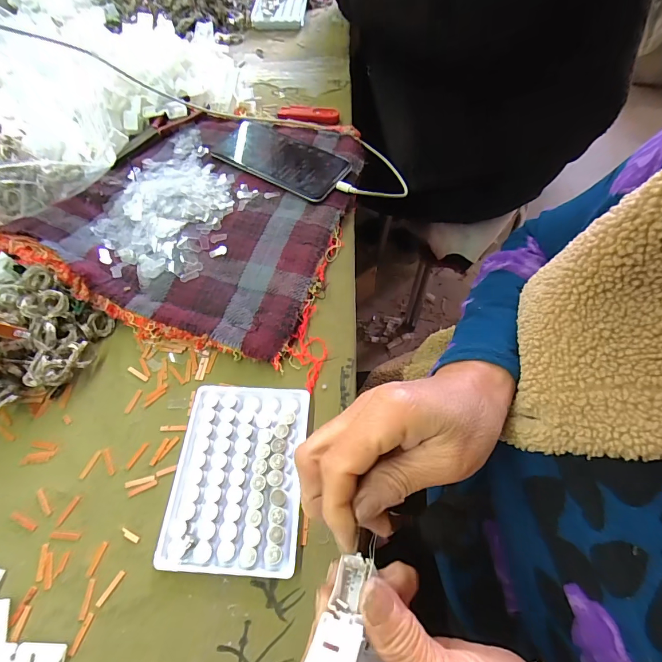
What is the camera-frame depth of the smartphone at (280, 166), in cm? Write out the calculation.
Edge pixels: (227, 136), (336, 185)
True size across the line of sight ≈ 14.2 cm
Size in pixels = √((336 − 227)² + (185 − 136)²) = 120 px
Focal length ≈ 370 px
Depth = focal length × true size / size in pixels = 370 × 14.2 / 120 = 43.8 cm
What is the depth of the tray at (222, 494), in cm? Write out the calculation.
Edge pixels: (240, 386), (223, 575)
True size across the line of sight ≈ 14.2 cm
Size in pixels = √((240 − 223)² + (575 − 386)²) = 190 px
Depth = focal length × true size / size in pixels = 370 × 14.2 / 190 = 27.7 cm
